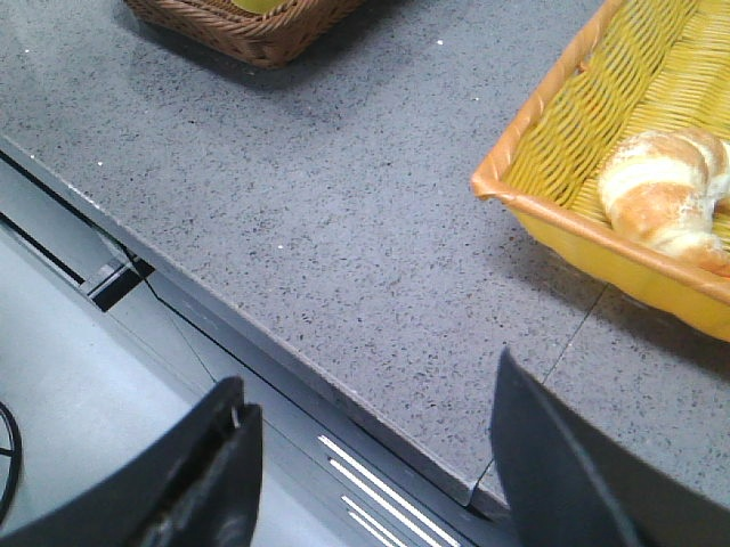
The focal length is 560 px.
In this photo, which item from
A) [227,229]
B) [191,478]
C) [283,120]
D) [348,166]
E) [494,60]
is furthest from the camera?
[494,60]

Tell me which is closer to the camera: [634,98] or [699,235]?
[699,235]

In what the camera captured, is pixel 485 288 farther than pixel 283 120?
No

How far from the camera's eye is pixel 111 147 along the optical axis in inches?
16.74

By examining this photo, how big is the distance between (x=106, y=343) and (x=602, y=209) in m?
1.193

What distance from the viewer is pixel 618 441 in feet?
0.914

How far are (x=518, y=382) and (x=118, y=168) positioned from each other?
0.382 meters

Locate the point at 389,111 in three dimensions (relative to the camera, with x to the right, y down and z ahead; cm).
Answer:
(2.2, -11.5, 43.2)

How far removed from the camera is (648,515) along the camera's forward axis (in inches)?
2.55

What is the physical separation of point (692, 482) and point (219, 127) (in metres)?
0.375

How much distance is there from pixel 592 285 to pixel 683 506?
28.2 cm

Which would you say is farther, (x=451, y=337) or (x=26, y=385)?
(x=26, y=385)

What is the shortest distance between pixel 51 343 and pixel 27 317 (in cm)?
10.6

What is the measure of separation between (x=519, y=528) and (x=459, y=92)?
38.7 centimetres

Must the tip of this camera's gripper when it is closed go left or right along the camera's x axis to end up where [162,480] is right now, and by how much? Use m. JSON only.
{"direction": "left", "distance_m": 0.030}

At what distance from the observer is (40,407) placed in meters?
1.184

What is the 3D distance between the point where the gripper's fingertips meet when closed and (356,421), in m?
0.207

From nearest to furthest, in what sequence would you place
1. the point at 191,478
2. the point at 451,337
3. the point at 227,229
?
the point at 191,478 < the point at 451,337 < the point at 227,229

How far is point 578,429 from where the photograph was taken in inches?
3.42

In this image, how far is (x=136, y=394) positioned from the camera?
1186 mm

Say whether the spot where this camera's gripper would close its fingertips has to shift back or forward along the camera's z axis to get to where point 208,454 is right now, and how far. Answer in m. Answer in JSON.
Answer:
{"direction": "back", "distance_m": 0.030}

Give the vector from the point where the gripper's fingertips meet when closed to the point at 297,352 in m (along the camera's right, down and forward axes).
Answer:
(-0.039, 0.020, 0.199)

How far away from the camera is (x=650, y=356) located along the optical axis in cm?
30.4

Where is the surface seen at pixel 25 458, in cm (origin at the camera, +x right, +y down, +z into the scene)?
(-66.5, 39.3, 112.2)

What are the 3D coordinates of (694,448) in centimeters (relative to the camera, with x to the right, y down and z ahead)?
(16.1, 9.1, 27.4)

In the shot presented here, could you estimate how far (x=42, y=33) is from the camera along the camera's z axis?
0.522 m

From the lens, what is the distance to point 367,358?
1.022 feet
